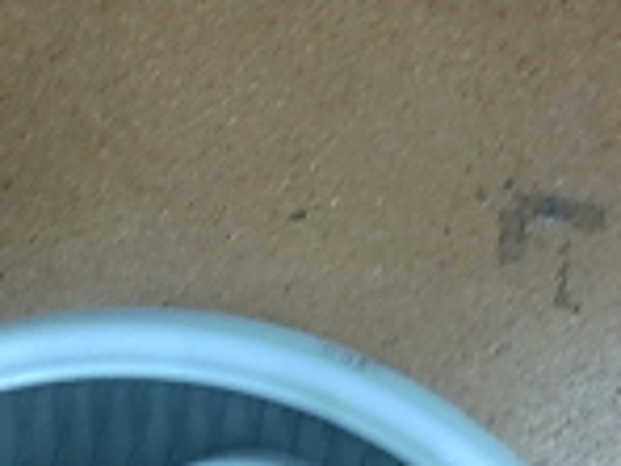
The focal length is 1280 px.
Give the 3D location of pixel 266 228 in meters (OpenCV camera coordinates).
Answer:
(-0.018, -0.002, 0.527)

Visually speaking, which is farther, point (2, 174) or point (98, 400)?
point (2, 174)

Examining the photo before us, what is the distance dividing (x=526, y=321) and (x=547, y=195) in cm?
5.3

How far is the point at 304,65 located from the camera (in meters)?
0.537

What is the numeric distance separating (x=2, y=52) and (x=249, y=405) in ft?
0.839

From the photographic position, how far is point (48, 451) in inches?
13.31

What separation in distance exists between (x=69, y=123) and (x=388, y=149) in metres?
0.132

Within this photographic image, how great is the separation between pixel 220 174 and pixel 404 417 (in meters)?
0.220

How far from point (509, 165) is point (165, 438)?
243 mm

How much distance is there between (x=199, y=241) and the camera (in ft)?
1.725

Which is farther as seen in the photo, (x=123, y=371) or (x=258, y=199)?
(x=258, y=199)

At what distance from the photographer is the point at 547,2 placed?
543 millimetres

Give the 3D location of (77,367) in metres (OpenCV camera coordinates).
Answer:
(-0.061, 0.035, 0.337)

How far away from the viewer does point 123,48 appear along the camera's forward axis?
1.762 feet

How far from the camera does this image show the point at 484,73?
0.538 m

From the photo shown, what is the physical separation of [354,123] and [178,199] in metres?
0.079

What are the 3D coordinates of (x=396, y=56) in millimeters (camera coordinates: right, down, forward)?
(36, -74, 538)

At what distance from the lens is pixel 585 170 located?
53.2 centimetres

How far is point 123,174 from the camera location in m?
0.529

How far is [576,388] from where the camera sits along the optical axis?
51.9 cm

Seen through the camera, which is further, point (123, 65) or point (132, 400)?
point (123, 65)
